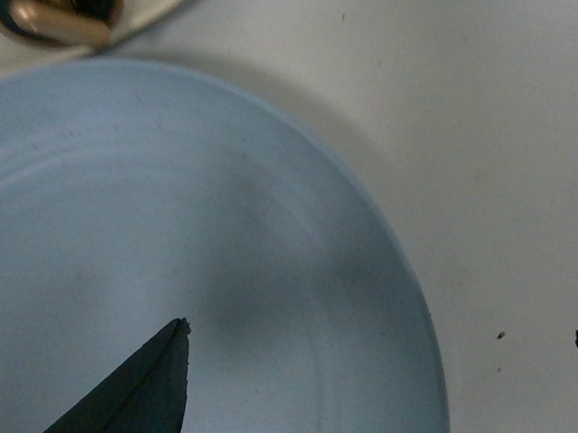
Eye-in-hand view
Let me know the depth of the spot at (89, 280). Round it. Answer in a sentence.
The depth is 7 in.

Would you say the spot at (326, 421) sits under 14 in away from the camera? (Y/N)
Y

Estimate depth: the spot at (333, 318). Round it. Tell me briefly.
Approximately 6 in.

How far does the camera sit from the spot at (200, 150)? Round it. Tell me briefly.
Looks like 7 in.

How far does the camera sit from the spot at (38, 206)? Round it. Tell me briefly.
7 in or so.

